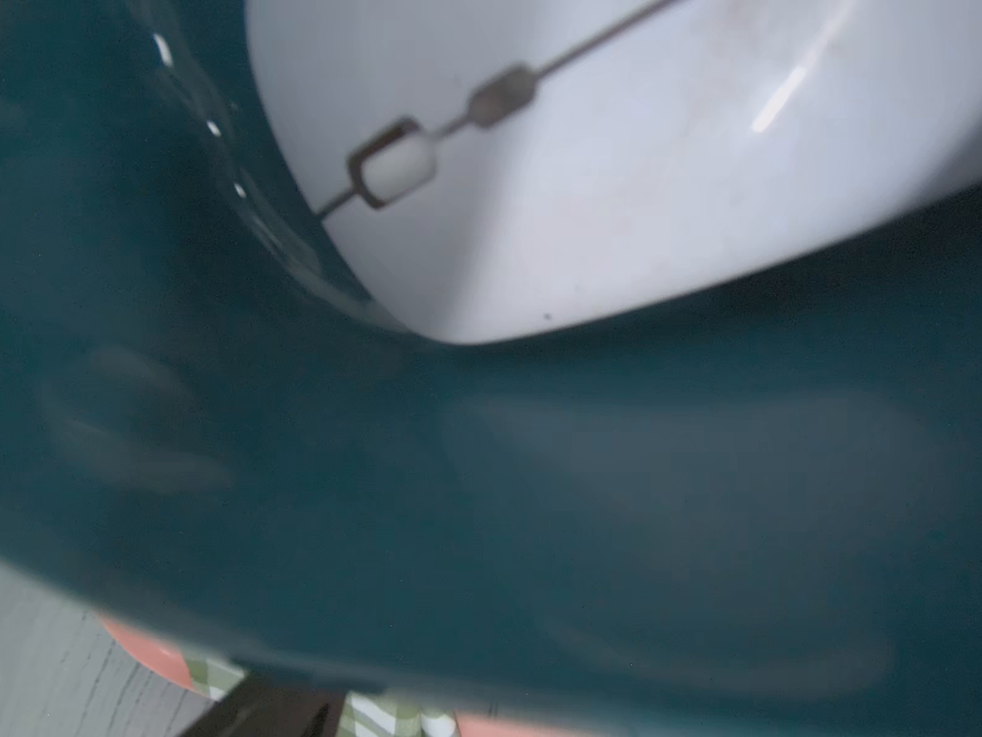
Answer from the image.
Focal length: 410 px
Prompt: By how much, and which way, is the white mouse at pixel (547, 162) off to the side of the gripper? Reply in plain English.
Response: 0.3 cm right to line up with the white mouse at pixel (547, 162).

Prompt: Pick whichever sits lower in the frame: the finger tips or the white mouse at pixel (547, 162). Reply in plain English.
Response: The finger tips are lower in the frame.

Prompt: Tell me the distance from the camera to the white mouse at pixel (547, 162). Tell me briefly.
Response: About 5.6 cm from the camera.

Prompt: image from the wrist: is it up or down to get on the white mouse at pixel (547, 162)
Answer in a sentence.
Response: Move up in the image.

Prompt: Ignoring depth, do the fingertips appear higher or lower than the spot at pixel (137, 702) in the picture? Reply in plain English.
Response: The fingertips are higher in the picture.

